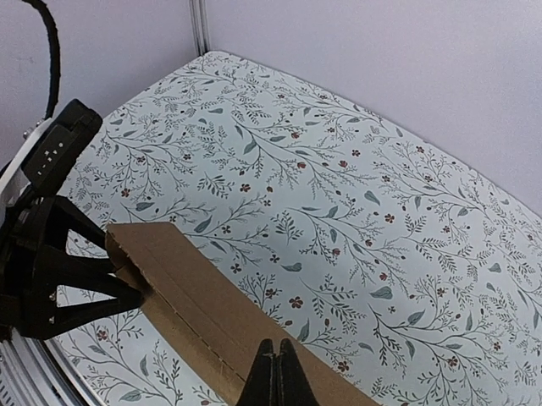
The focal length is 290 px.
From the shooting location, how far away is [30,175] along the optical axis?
0.376 ft

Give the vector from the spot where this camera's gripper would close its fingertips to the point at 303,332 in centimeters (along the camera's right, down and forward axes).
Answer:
(3.8, 11.3, 24.4)

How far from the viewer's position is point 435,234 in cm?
41.6

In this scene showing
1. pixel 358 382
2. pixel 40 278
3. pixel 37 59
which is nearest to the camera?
pixel 40 278

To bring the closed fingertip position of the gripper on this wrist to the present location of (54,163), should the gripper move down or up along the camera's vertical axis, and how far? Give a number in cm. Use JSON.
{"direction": "up", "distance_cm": 7.2}

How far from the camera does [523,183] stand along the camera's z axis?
431 millimetres

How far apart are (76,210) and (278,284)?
26.7cm

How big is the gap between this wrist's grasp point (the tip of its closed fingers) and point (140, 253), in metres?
0.116

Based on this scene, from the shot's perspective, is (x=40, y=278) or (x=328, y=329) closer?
(x=40, y=278)

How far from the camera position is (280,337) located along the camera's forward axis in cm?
17.1

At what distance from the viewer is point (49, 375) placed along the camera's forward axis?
274mm

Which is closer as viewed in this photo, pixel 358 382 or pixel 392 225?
pixel 358 382

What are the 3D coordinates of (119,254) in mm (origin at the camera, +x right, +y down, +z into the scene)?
(-108, 37, 183)

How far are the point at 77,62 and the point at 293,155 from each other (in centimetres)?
50.8

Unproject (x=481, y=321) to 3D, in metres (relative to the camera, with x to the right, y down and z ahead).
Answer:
(0.317, 0.182, 0.331)

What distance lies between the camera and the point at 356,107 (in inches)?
23.08

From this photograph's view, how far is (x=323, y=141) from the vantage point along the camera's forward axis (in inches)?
20.56

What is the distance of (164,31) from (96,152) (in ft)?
1.209

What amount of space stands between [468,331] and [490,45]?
45.2 centimetres

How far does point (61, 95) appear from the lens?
0.484 metres

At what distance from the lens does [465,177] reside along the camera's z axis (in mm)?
487

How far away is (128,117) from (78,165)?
153mm

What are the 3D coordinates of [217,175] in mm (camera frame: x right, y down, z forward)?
(-91, -43, 474)

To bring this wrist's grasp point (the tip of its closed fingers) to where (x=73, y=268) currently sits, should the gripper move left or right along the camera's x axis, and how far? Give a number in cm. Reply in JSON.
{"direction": "left", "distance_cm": 11.6}

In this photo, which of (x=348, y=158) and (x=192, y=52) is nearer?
(x=348, y=158)

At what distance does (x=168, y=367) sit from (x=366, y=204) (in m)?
0.374

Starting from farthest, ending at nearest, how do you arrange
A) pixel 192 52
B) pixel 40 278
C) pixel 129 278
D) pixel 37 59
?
pixel 192 52
pixel 37 59
pixel 129 278
pixel 40 278
